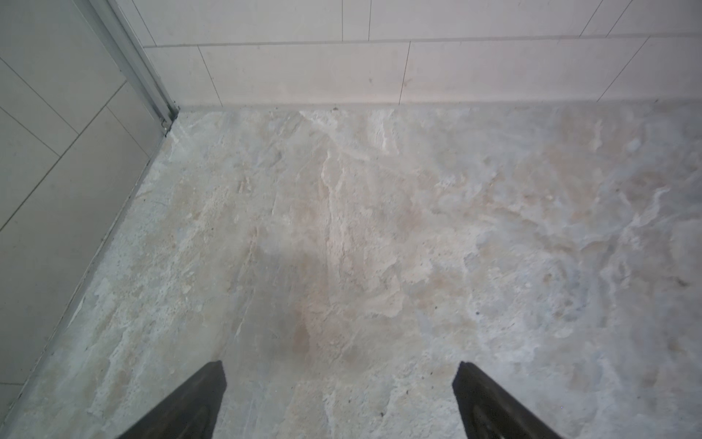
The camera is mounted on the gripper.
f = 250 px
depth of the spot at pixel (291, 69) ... 15.0 in
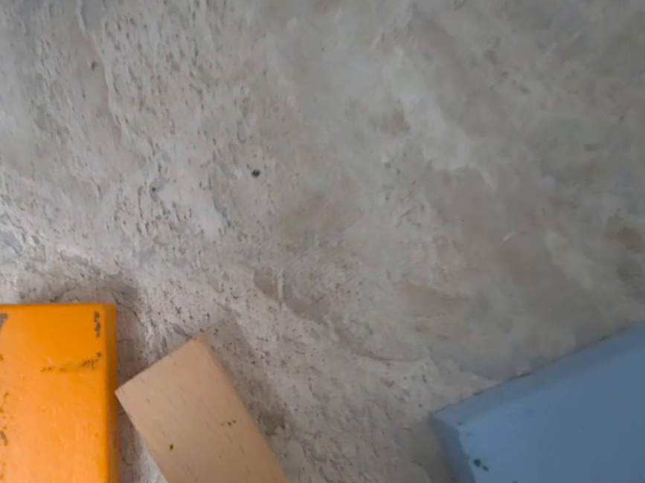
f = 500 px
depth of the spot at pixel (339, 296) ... 5.4 in
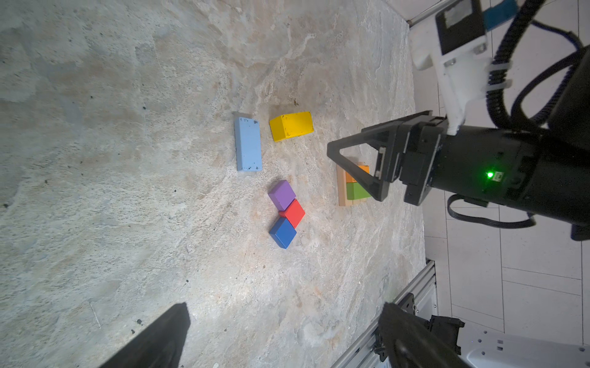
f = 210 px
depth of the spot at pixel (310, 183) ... 13.6 in
